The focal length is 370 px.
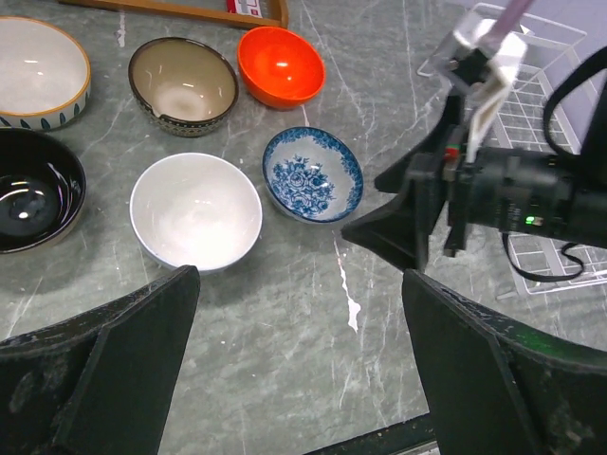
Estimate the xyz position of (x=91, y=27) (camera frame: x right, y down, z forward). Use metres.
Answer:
(-0.251, -0.243, 0.437)

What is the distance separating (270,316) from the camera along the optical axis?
39.2 centimetres

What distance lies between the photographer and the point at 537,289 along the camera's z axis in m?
0.49

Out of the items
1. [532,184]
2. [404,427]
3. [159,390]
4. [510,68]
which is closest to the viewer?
[159,390]

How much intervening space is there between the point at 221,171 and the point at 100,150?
0.14 meters

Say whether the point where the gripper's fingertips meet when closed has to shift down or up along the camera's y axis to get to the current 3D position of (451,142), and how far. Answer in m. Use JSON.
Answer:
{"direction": "up", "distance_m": 0.074}

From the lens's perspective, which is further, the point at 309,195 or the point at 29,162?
the point at 309,195

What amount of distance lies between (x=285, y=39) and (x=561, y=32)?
27.65 inches

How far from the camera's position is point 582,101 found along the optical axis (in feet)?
2.51

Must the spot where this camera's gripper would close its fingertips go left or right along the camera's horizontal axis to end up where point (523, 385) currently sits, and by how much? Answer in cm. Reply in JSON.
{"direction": "right", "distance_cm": 4.0}

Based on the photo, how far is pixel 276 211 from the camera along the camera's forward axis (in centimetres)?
43.9

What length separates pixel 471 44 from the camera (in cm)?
19.5

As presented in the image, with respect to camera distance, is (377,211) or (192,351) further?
(192,351)

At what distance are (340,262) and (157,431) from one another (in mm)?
347

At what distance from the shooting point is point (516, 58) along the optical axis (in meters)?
0.20

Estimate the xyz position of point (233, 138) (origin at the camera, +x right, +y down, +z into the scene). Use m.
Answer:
(-0.084, -0.112, 0.454)

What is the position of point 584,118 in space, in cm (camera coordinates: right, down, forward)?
(58.7, -23.3, 76.3)

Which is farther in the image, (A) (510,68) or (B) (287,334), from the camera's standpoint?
(B) (287,334)

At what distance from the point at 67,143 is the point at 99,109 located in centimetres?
5.4

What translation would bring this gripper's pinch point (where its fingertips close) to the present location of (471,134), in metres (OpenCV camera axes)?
(0.105, -0.079, 0.081)

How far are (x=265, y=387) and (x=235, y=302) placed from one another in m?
0.09

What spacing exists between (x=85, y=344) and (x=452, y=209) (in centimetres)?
23.4

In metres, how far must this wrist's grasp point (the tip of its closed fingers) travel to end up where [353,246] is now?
0.32

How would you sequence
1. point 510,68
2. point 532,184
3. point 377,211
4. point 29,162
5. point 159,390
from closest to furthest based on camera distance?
point 159,390 < point 510,68 < point 532,184 < point 377,211 < point 29,162

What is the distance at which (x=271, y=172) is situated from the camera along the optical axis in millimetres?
427

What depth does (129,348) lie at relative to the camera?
0.09 m

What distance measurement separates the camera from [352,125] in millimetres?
532
